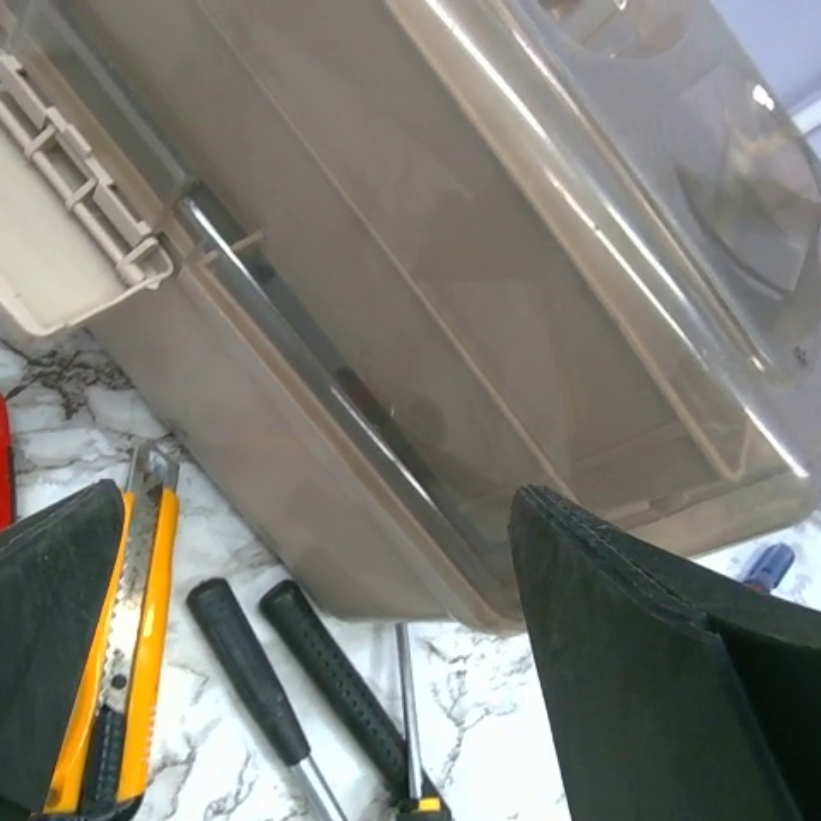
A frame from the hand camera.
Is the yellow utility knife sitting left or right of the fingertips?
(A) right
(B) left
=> B
